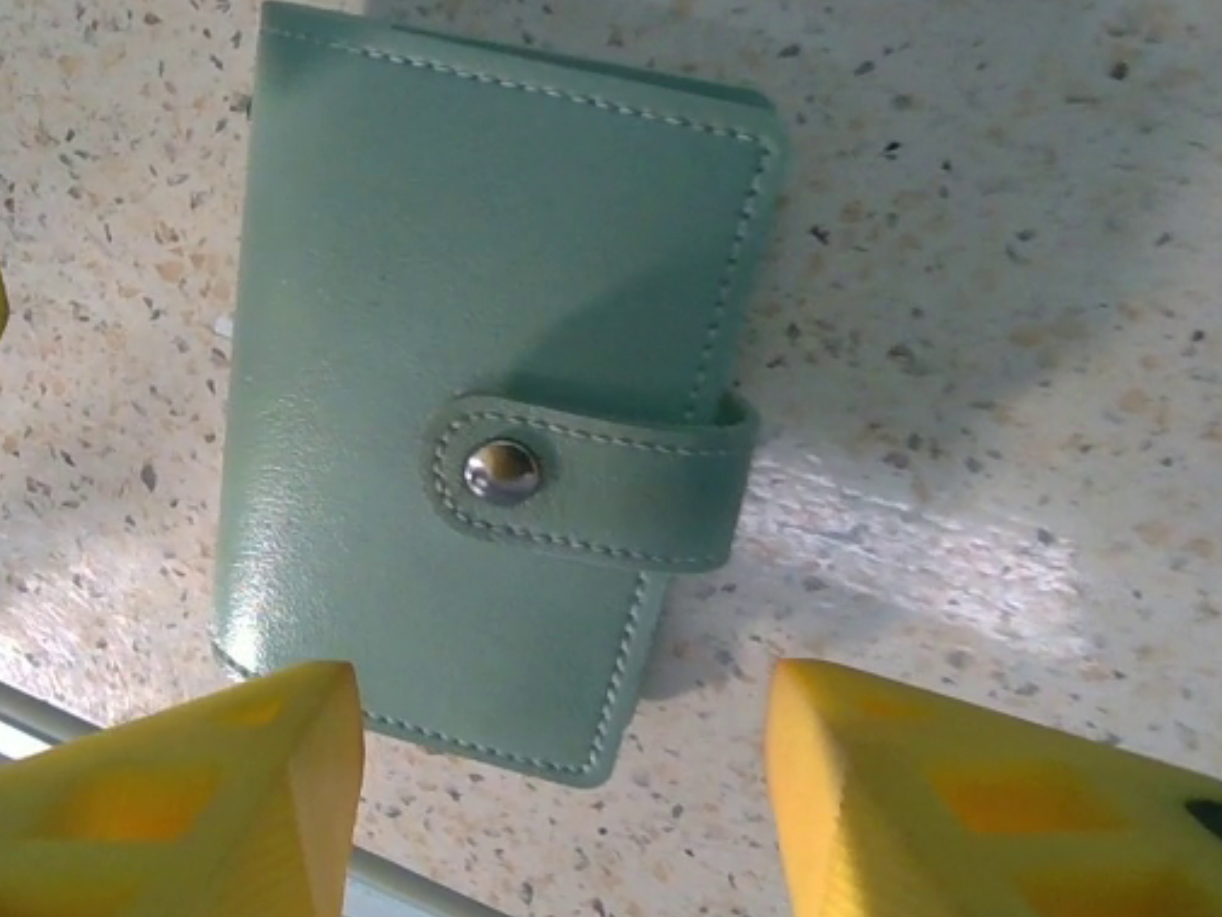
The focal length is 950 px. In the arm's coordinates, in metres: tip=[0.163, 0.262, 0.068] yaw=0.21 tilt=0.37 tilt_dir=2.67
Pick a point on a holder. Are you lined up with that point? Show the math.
Holder: pixel (497, 325)
Where the gripper would land: (640, 557)
Error right in the image ≈ -0.020 m
Error up in the image ≈ 0.031 m
Image right, in the arm's axes = (cos(yaw), sin(yaw)) = (cos(0.21), sin(0.21)) = (0.978, 0.208)
Image up, in the arm's axes = (-sin(yaw), cos(yaw)) = (-0.208, 0.978)
Move = error right × image right + error up × image up = -0.020 × (0.978, 0.208) + 0.031 × (-0.208, 0.978) = (-0.026, 0.026) m
New position = tip + move = (0.163, 0.262) + (-0.026, 0.026) = (0.137, 0.288) m
Distance to move = √((-0.026)² + 0.026²) = 0.037 m
Lined up (within 0.02 m)? 0.037 ≥ 0.02, so no
